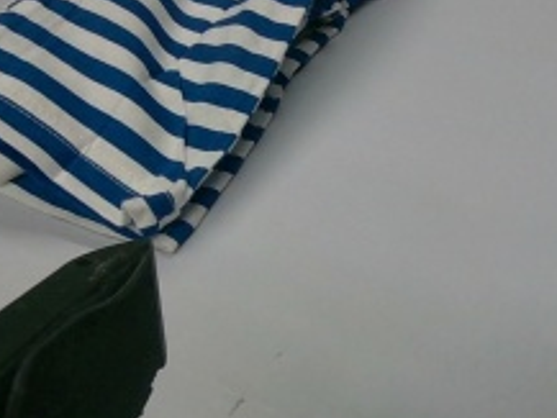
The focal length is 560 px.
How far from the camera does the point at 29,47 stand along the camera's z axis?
246mm

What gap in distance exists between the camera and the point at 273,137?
24.2 centimetres

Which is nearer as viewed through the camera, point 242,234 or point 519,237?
point 519,237

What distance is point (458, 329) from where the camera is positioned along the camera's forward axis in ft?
0.528

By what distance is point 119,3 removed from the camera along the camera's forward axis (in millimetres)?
262

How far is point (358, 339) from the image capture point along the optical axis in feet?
0.547

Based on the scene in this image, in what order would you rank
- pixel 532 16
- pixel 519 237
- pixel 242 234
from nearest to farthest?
pixel 519 237 → pixel 242 234 → pixel 532 16

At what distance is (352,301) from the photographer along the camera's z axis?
17.6 cm

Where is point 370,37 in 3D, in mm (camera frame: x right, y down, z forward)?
(47, -86, 277)

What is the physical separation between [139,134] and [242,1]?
0.079 metres

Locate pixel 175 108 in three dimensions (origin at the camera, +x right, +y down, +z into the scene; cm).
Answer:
(-4.0, -4.0, 23.8)

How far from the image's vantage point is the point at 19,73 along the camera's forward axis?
238 millimetres

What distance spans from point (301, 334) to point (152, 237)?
0.225 ft

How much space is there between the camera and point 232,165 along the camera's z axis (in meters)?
0.231

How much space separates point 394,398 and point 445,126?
4.61 inches

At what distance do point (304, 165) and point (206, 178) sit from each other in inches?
1.50

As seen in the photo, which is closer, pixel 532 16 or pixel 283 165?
pixel 283 165

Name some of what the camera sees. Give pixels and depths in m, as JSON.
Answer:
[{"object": "cloth", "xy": [147, 70], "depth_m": 0.245}]
